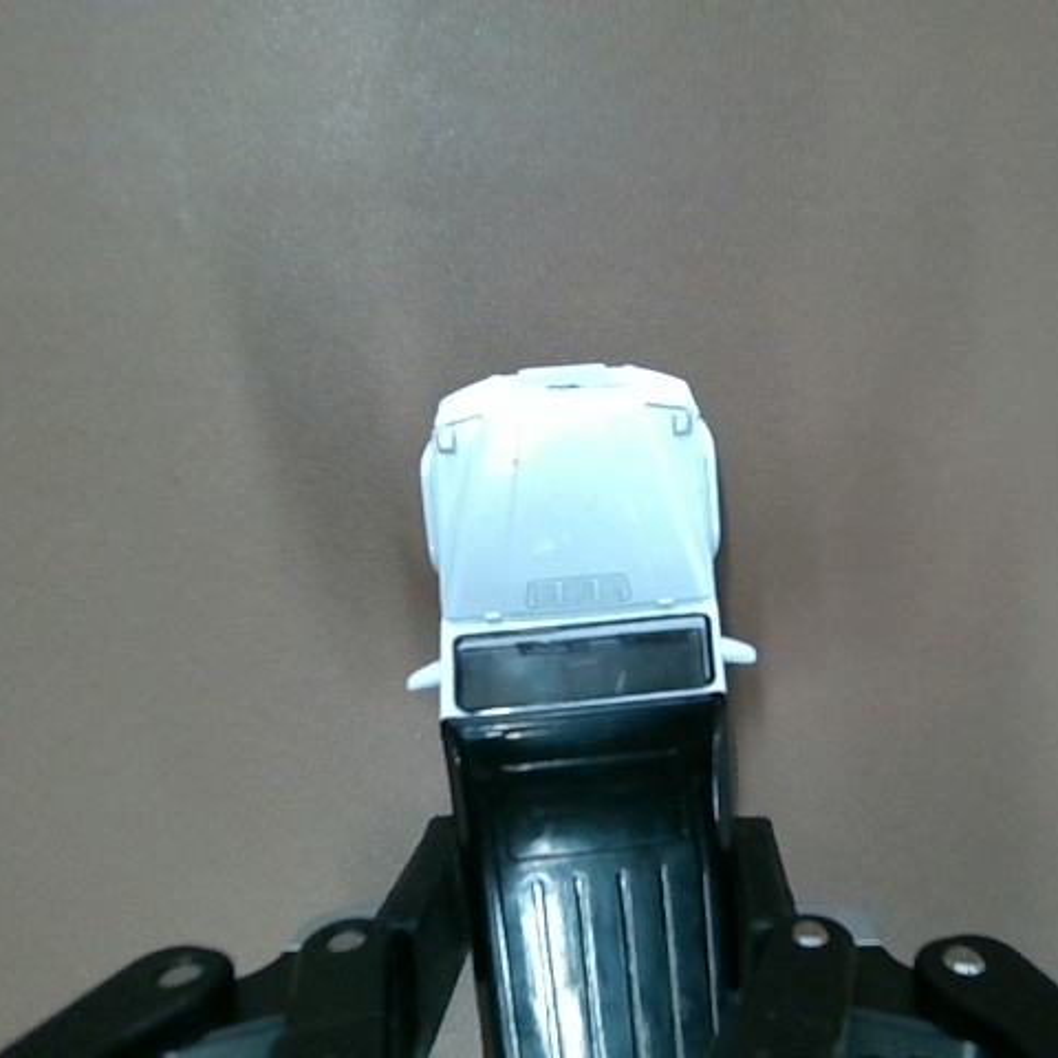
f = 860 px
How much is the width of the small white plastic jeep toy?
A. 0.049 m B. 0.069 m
A.
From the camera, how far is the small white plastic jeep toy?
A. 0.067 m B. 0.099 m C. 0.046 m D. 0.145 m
D.
